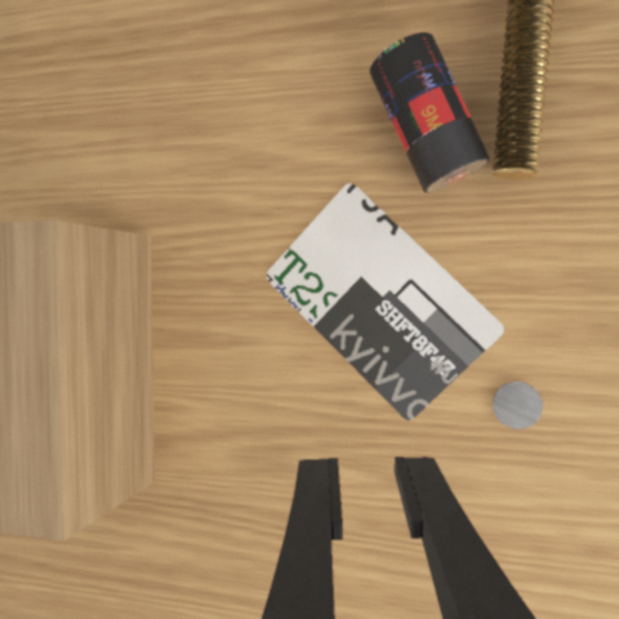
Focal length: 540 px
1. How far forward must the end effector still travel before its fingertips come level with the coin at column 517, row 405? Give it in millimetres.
82 mm
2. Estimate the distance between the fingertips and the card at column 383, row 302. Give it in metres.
0.106 m
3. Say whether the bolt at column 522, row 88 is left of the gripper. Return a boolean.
False
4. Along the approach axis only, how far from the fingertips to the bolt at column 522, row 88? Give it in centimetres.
9.0 cm
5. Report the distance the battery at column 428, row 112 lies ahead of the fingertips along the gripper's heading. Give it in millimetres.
89 mm
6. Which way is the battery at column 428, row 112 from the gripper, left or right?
Right
